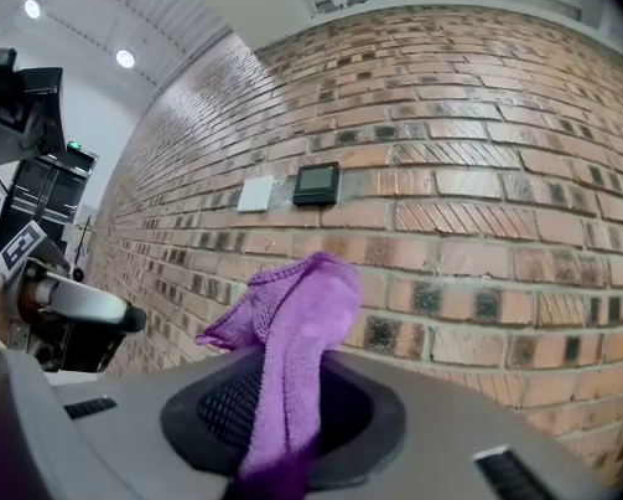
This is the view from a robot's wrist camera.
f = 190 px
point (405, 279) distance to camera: 11 inches
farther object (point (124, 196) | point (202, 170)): point (124, 196)
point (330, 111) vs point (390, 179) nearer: point (390, 179)
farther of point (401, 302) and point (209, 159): point (209, 159)
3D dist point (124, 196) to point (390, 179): 86 inches
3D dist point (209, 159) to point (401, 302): 29 inches
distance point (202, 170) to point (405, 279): 28 inches
